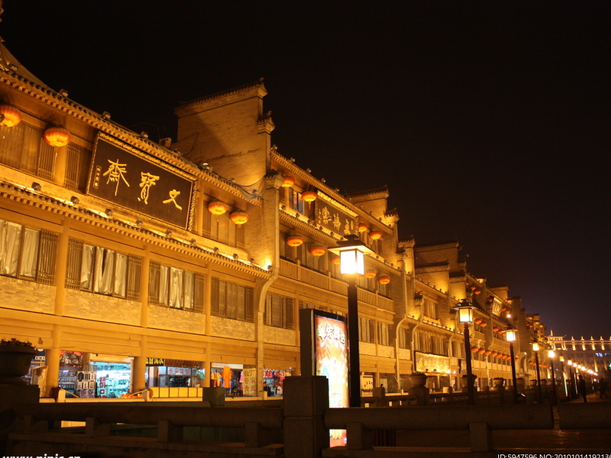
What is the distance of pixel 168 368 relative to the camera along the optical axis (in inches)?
830

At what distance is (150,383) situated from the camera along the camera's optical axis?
20360 mm

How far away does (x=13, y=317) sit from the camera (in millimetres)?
15360

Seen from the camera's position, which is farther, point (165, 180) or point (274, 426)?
point (165, 180)

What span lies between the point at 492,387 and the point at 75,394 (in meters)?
55.4

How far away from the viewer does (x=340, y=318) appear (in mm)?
10208

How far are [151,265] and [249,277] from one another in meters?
6.25

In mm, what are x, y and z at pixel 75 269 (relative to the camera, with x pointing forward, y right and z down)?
(17539, -7158, 1258)

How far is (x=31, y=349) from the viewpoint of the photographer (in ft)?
28.7

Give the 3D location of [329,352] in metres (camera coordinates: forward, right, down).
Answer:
(9.45, 0.40, 2.05)

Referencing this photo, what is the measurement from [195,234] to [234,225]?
332 centimetres

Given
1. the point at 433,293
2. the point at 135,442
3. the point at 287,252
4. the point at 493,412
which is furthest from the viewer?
the point at 433,293

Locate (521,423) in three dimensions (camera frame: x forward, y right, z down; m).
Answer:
(5.78, 2.17, 1.95)

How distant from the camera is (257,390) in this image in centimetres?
2494

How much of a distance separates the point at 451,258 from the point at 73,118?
158ft

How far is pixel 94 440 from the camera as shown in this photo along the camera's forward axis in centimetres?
775

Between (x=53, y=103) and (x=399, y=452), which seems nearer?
(x=399, y=452)

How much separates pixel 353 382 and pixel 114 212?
1262 cm

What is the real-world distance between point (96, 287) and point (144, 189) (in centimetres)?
417

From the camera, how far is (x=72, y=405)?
8.24m

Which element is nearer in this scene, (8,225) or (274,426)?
(274,426)

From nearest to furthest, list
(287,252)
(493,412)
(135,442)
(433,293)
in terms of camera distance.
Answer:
1. (493,412)
2. (135,442)
3. (287,252)
4. (433,293)

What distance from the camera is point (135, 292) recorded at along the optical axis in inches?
779
